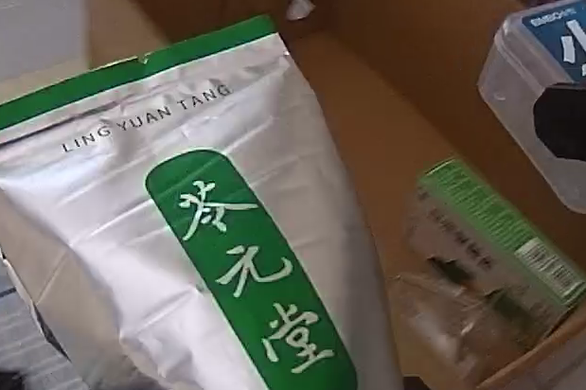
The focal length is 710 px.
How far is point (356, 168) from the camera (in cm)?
47.8
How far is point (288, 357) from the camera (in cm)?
11.5
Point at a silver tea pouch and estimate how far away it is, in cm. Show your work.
Location: (185, 259)
Edge pixels: (87, 385), (378, 267)
Size in the image = sqrt((378 - 87)**2 + (385 - 267)**2) = 314 px
Actual size ~ 5.8 cm
Depth = focal length * actual size / size in the image = 710 * 5.8 / 314 = 13.1 cm
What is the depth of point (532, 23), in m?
0.179
